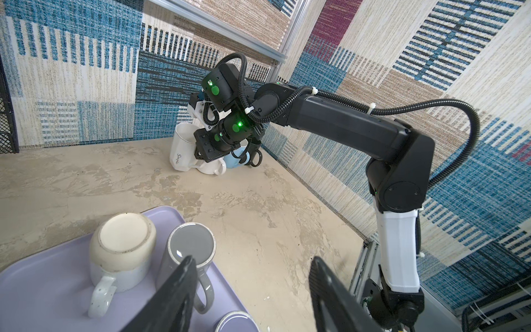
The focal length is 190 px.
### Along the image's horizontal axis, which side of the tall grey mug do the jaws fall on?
right

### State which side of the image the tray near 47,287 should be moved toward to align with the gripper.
right

